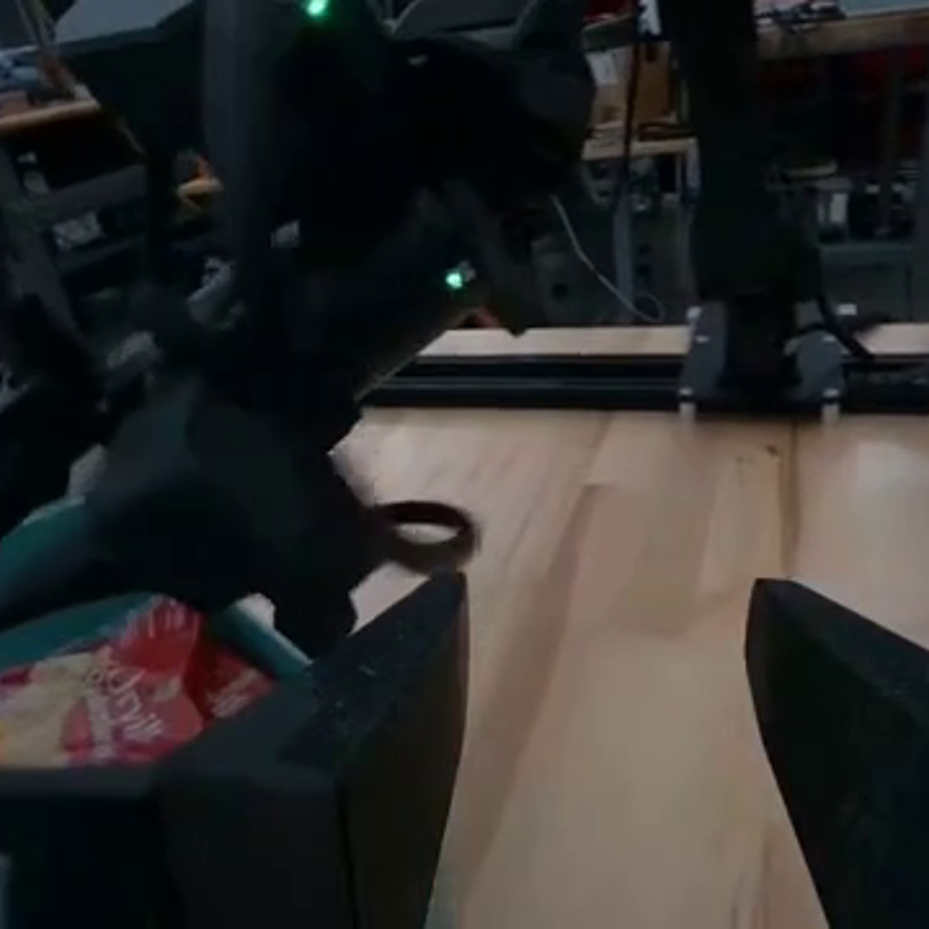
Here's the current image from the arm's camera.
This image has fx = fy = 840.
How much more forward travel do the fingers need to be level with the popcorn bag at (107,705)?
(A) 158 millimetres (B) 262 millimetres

A

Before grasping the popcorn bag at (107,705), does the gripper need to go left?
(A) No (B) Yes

B

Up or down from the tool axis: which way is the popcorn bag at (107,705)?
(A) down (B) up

A

